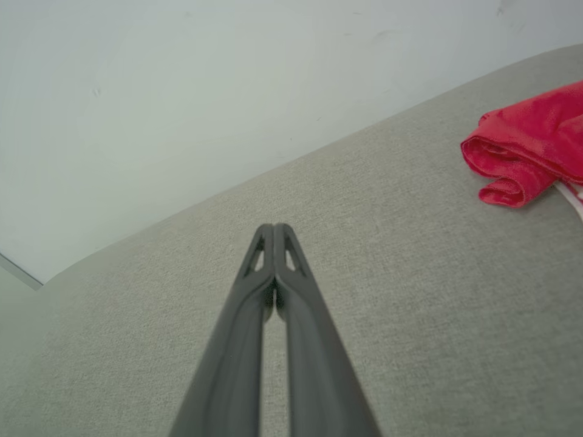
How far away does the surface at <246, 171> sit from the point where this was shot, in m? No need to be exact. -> 0.69 metres from the camera.
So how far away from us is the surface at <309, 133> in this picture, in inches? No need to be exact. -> 25 inches from the camera.
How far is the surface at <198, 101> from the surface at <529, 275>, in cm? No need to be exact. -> I get 60 centimetres.
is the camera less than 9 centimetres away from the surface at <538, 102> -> No
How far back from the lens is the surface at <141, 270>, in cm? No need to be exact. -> The depth is 41 centimetres.
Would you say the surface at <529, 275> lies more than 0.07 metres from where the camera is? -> Yes
